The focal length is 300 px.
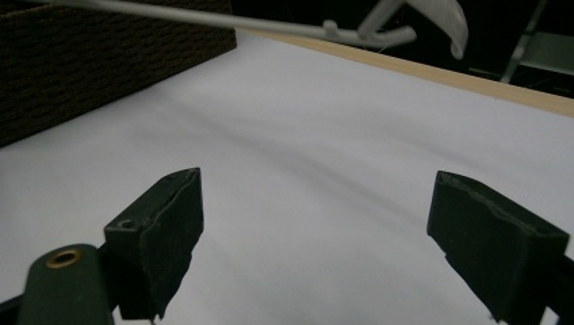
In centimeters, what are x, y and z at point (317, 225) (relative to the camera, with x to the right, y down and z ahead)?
(2.5, 5.1, 23.7)

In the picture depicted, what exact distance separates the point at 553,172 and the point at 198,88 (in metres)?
0.42

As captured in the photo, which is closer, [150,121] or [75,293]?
[75,293]

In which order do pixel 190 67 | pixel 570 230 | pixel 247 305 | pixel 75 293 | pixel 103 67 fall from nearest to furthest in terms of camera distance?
1. pixel 75 293
2. pixel 247 305
3. pixel 570 230
4. pixel 103 67
5. pixel 190 67

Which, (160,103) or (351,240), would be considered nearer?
(351,240)

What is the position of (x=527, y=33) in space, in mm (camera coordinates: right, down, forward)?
(1022, -549, 1241)

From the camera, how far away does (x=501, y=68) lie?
1.57 metres

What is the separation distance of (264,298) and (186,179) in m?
0.14

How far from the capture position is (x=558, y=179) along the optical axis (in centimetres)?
25.6

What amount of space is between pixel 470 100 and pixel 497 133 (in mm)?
66

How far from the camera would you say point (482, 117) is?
1.084 ft

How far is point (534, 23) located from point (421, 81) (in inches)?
49.83

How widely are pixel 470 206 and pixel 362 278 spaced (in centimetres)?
14.1

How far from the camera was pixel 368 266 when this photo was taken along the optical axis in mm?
209

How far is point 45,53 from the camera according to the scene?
331 millimetres

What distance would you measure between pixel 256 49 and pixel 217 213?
361mm

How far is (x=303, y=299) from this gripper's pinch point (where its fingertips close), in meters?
0.12

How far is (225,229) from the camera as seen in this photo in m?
0.24

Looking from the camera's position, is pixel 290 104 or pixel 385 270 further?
pixel 290 104

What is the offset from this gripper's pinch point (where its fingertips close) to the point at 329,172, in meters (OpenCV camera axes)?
(0.032, 0.003, 0.169)

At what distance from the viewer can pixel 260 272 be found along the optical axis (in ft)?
0.69

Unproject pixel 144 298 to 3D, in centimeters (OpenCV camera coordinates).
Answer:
(-3.3, 3.2, 6.8)

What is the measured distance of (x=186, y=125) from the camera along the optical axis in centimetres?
35.8

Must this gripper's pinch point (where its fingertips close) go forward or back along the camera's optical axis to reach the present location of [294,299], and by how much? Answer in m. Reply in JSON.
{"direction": "forward", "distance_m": 0.083}

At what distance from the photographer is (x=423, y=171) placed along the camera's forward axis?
275 millimetres

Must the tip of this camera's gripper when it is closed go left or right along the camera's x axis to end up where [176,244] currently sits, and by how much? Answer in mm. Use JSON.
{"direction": "left", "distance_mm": 39}

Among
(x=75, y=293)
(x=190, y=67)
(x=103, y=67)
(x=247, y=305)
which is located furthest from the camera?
(x=190, y=67)
